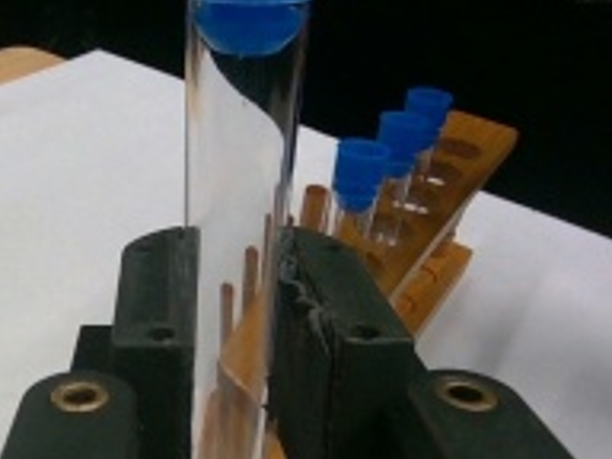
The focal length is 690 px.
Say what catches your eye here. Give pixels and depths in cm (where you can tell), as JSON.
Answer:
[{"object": "wooden rack", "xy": [428, 218], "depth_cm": 28.2}, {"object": "clear test tube", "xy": [243, 231]}]

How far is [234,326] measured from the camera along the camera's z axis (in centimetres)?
8.4

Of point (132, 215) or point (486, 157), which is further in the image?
point (132, 215)

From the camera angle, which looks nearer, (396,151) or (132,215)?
(396,151)

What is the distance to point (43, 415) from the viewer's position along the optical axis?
0.213 feet

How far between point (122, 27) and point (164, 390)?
1.350m

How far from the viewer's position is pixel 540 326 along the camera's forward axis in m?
0.384

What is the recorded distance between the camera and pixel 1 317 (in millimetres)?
301

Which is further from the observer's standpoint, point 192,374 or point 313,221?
point 313,221

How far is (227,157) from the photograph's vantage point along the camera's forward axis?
0.073 meters

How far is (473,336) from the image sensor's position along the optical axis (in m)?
0.367

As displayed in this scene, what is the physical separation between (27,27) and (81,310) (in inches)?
51.84

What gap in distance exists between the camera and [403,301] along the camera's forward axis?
351mm

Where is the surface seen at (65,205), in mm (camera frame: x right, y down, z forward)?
(-140, -14, 388)

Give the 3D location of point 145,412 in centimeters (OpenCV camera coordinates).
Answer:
(-1.9, 2.2, 8.1)

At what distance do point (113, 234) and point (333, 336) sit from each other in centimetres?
31.6

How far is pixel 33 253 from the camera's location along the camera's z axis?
0.346 metres

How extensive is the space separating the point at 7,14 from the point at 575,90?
3.742 ft
